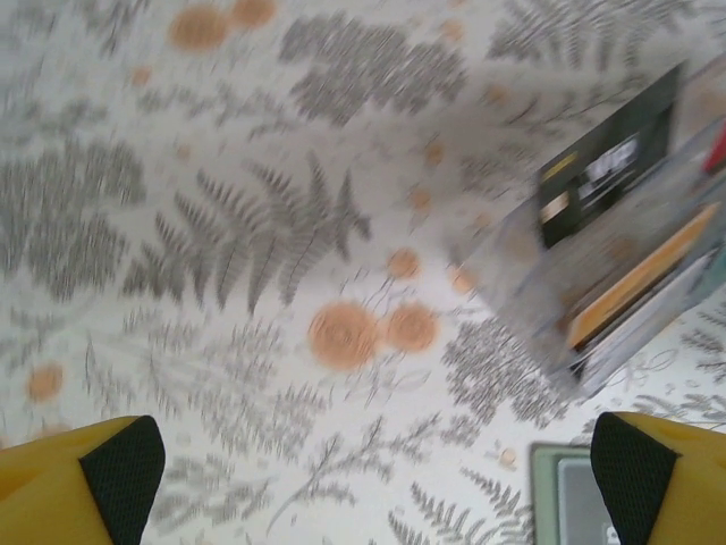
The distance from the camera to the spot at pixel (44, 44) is 0.306 m.
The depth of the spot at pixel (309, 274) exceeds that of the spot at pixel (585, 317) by 0.078 m.
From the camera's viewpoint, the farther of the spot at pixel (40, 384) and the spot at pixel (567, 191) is the spot at pixel (40, 384).
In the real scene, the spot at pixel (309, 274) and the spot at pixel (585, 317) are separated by 0.154 m, point to point.
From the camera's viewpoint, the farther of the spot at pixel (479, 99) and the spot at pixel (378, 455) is the spot at pixel (479, 99).
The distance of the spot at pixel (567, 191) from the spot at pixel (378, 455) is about 0.170 m.
